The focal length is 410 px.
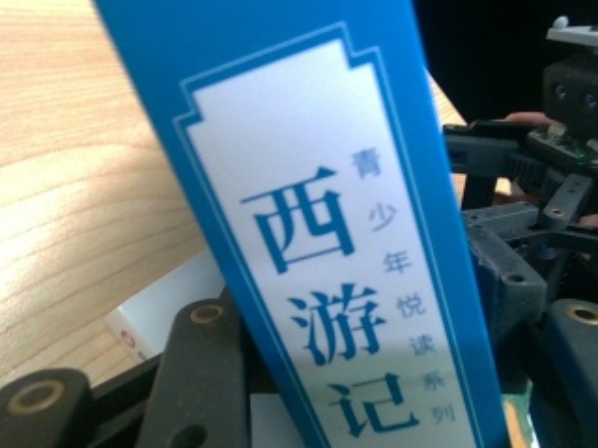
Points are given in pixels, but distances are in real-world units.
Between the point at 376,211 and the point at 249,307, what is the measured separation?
0.023 m

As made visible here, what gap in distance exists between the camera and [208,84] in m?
0.047

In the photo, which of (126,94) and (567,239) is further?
(126,94)

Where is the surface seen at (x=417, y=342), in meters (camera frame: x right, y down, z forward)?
(0.018, 0.018, 0.060)

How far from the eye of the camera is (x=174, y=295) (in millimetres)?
140

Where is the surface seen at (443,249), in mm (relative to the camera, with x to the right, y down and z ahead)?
(20, 3, 54)

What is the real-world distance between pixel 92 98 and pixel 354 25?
16.3cm

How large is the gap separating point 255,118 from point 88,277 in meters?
0.120

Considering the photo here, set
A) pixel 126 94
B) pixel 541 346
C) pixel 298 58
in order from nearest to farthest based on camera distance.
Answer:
pixel 298 58
pixel 541 346
pixel 126 94

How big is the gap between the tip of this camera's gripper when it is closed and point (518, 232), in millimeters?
86

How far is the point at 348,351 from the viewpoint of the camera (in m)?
0.061

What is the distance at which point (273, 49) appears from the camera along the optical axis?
45mm

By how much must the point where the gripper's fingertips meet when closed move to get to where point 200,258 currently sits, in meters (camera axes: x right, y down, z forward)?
(-0.053, 0.005, 0.039)

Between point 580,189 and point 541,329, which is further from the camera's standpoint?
point 580,189

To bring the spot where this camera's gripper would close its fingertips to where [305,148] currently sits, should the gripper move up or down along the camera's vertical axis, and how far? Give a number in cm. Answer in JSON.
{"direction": "up", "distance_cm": 1.7}

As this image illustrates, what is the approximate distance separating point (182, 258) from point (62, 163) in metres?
0.055

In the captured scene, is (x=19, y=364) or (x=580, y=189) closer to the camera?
(x=19, y=364)

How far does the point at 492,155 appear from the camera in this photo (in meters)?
0.219

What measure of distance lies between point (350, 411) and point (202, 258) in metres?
0.098

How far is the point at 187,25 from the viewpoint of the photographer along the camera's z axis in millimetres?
45

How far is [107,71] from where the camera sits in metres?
0.186

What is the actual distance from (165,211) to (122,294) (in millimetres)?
39

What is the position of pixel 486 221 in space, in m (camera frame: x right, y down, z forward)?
(0.072, -0.001, 0.150)

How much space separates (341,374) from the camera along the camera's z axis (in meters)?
0.063

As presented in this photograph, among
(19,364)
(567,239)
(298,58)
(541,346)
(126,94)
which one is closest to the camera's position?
(298,58)

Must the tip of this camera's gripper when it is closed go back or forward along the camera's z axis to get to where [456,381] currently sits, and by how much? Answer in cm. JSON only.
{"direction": "back", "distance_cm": 5.1}

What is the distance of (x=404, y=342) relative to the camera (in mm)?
60
